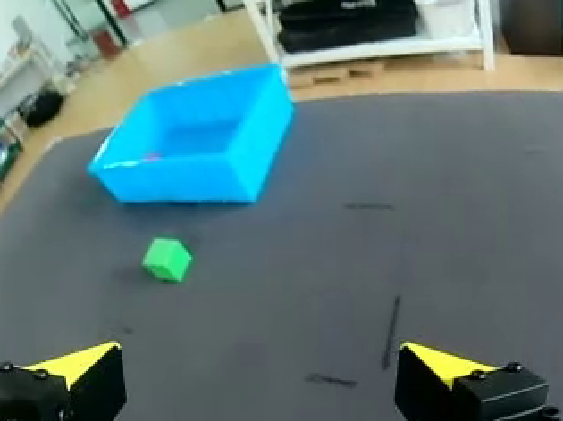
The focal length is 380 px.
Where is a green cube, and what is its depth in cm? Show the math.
Position in the image: (165, 261)
Edge pixels: (146, 248), (188, 269)
Size in the image = √((188 − 146)² + (269 − 248)²) = 47 px
Actual size ≈ 4.7 cm
Depth = focal length × actual size ÷ size in the image = 380 × 4.7 ÷ 47 = 38.0 cm
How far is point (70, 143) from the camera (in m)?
0.72
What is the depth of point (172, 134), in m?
0.56
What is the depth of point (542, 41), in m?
1.35
